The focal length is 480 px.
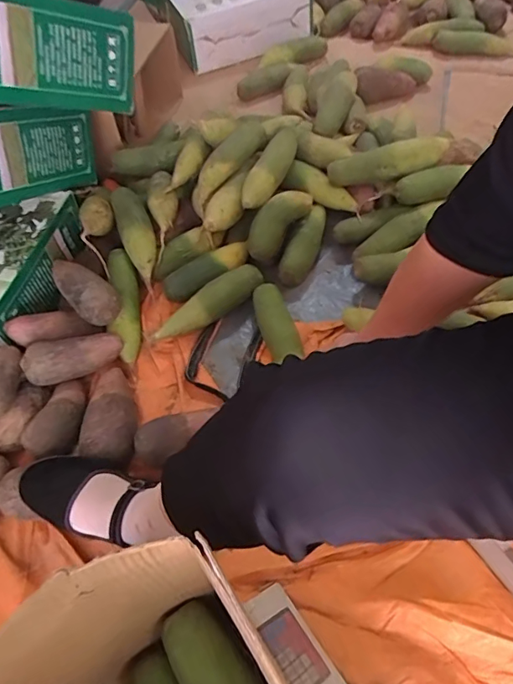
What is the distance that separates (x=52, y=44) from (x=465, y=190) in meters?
0.588

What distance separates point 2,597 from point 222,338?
0.473 metres

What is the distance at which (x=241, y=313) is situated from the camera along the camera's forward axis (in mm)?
841

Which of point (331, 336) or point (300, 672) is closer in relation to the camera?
point (300, 672)

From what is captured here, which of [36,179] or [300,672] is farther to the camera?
[36,179]

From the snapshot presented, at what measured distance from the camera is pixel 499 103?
3.936 feet

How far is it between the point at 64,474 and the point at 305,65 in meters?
1.193

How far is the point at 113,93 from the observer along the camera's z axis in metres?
0.745

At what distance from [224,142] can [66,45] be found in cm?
29.7

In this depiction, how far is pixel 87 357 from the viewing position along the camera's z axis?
2.393 ft

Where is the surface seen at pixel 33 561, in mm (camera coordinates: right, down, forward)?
(-290, 286, 625)

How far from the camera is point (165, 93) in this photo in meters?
1.183

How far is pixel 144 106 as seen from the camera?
108.9 centimetres

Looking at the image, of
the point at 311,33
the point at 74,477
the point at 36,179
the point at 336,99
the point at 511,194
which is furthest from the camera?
the point at 311,33

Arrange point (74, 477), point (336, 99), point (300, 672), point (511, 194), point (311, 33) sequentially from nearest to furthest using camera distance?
point (511, 194), point (300, 672), point (74, 477), point (336, 99), point (311, 33)

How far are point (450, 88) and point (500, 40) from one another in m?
0.246

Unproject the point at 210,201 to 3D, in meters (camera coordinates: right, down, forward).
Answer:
(-0.080, -0.247, 0.842)

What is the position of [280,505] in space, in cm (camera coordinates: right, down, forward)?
(1.3, 8.8, 25.8)

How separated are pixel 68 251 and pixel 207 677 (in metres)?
0.694

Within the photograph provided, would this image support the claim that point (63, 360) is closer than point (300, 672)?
No

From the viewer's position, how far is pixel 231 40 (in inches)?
49.97

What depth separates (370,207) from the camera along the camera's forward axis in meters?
0.907

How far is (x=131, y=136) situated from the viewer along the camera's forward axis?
43.98 inches
